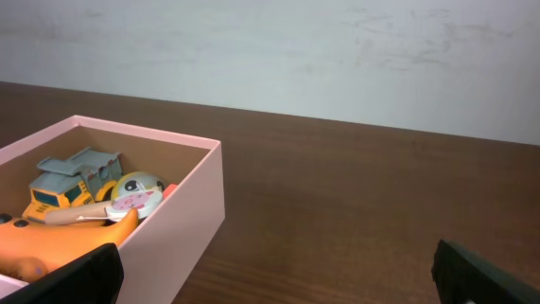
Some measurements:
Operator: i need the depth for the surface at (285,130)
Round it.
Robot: 58 centimeters
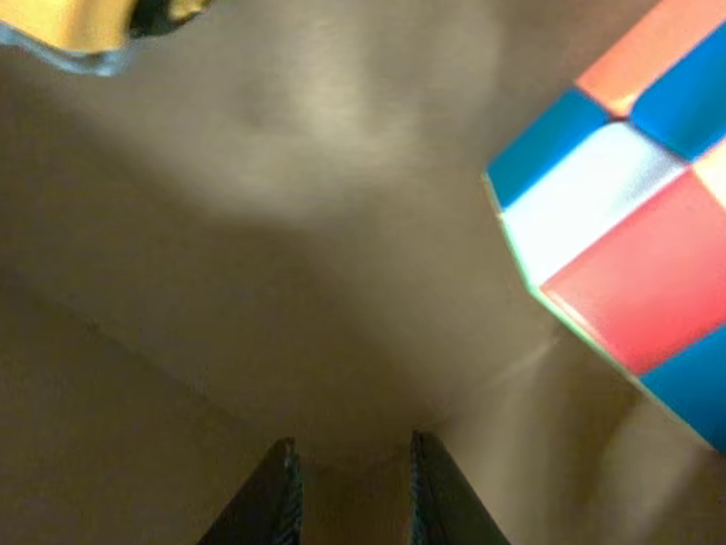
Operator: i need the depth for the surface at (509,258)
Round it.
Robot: 13 centimeters
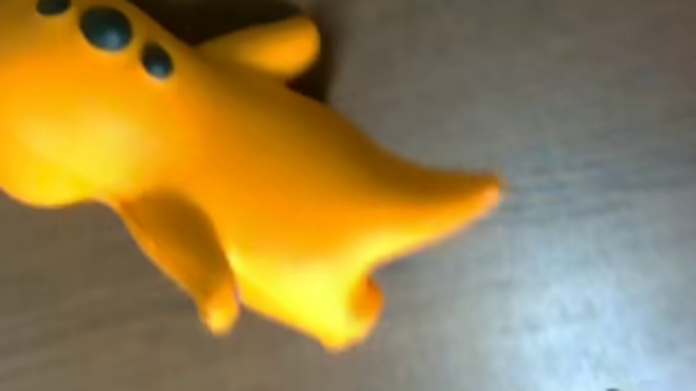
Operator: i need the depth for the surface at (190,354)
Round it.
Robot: 27 centimeters
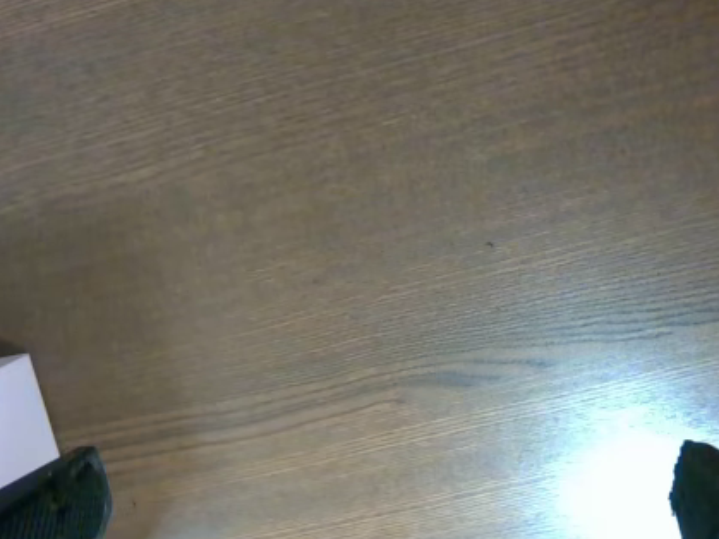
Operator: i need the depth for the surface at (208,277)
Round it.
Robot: 35 centimeters
